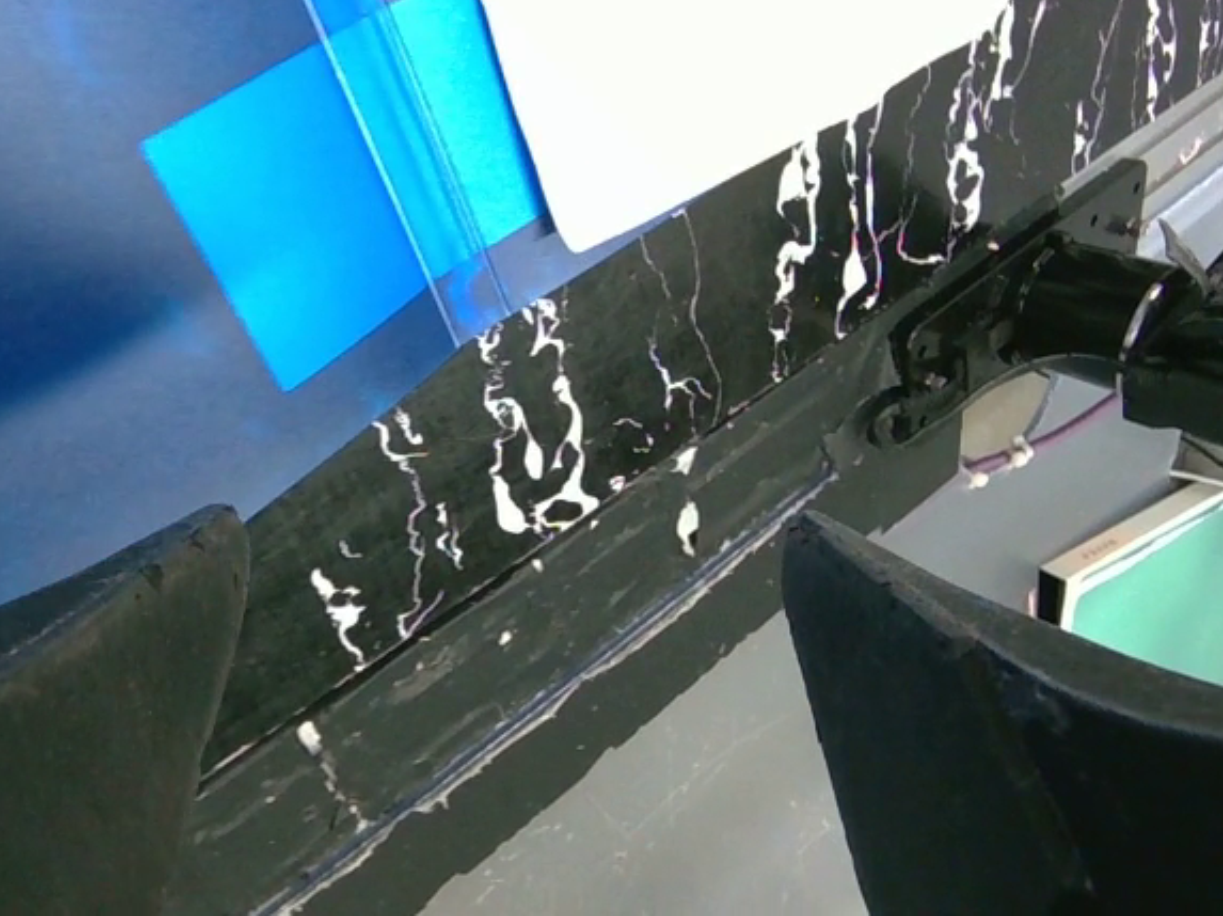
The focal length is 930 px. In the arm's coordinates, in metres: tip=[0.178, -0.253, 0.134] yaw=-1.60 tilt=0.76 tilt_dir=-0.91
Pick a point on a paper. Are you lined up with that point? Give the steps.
Paper: pixel (713, 20)
Where the gripper would land if it went straight down: (248, 330)
Offset right in the image ~ 0.154 m
Offset up in the image ~ 0.072 m
Image right, in the arm's axes = (cos(yaw), sin(yaw)) = (cos(-1.60), sin(-1.60)) = (-0.029, -1.000)
Image up, in the arm's axes = (-sin(yaw), cos(yaw)) = (1.000, -0.029)
Move = offset right * image right + offset up * image up = 0.154 * (-0.029, -1.000) + 0.072 * (1.000, -0.029) = (0.068, -0.156) m
Target = tip + move = (0.178, -0.253) + (0.068, -0.156) = (0.246, -0.409) m
Distance to move = sqrt(0.068**2 + (-0.156)**2) = 0.170 m
Lined up (within 0.02 m)? 0.170 >= 0.02, so no
